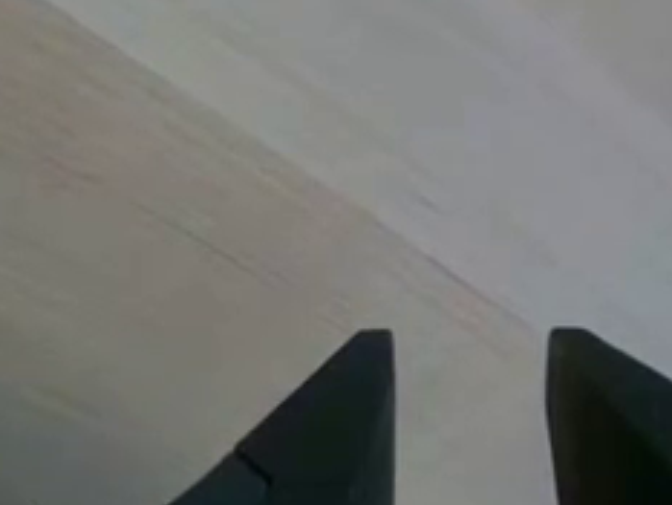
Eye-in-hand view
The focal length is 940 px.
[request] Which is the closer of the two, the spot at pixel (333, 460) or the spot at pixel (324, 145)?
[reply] spot at pixel (333, 460)
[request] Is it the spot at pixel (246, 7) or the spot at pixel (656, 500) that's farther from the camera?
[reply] spot at pixel (246, 7)
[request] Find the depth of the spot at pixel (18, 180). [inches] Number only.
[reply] 5.5
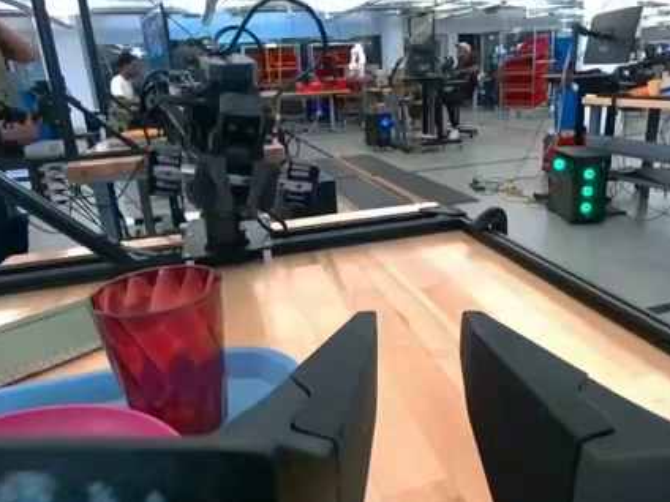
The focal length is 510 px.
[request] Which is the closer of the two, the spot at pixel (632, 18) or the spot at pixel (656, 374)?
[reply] spot at pixel (656, 374)
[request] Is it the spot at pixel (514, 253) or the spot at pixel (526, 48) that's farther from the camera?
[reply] spot at pixel (526, 48)
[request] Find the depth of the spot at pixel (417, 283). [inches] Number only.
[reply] 24.5
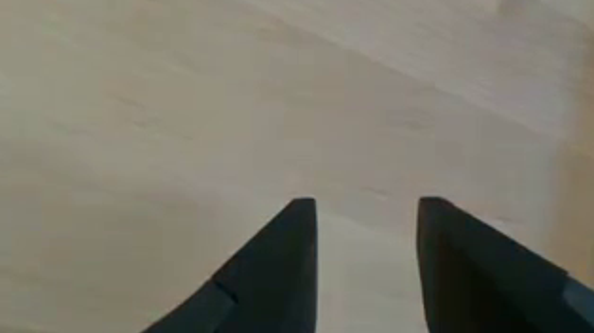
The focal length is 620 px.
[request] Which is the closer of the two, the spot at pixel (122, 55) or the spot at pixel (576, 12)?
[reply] spot at pixel (122, 55)
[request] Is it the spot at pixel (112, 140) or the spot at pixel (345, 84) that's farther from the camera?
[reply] spot at pixel (345, 84)
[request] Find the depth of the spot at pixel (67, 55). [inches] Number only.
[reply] 6.0
